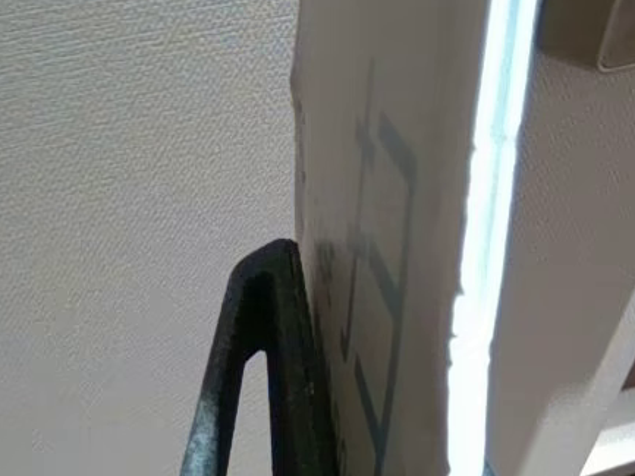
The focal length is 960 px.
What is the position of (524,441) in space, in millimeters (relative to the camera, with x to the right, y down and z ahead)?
(86, 86, 405)

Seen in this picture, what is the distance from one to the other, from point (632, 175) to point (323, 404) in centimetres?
24.2

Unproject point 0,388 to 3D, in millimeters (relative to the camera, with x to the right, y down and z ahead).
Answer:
(-87, 41, 253)

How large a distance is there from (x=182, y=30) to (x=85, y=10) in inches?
0.89

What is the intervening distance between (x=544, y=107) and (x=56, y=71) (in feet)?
0.465

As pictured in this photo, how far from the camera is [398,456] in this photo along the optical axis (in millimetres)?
77

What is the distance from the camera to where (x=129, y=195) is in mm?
233

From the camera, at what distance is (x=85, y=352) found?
259 mm

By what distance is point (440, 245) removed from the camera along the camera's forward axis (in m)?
0.068

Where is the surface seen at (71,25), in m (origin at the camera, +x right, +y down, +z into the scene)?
(-0.052, -0.044, 0.200)

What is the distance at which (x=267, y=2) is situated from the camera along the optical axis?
0.218 metres

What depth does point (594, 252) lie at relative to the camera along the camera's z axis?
337mm

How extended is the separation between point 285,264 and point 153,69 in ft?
0.352

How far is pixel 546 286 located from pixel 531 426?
0.086 m

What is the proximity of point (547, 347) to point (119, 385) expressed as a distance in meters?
0.169

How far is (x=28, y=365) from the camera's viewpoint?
0.253 meters

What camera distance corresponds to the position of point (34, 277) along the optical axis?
0.771ft

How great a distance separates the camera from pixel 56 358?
256mm
